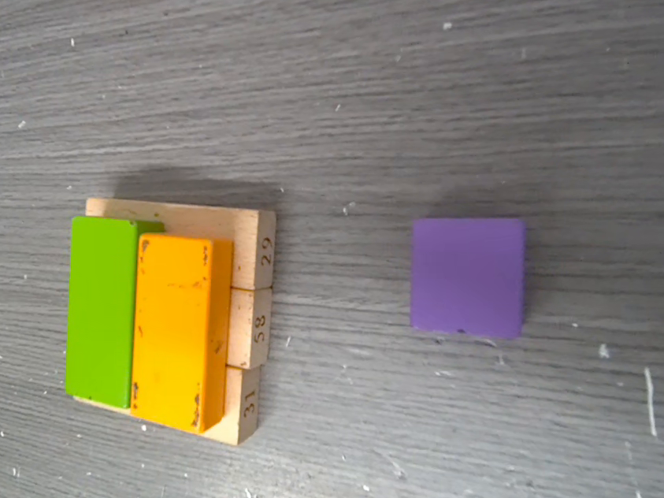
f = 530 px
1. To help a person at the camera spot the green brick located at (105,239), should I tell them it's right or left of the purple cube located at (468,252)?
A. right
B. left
B. left
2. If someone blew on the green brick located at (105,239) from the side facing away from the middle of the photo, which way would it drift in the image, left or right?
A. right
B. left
A. right
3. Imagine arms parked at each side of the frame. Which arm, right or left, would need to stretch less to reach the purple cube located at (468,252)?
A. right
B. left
A. right
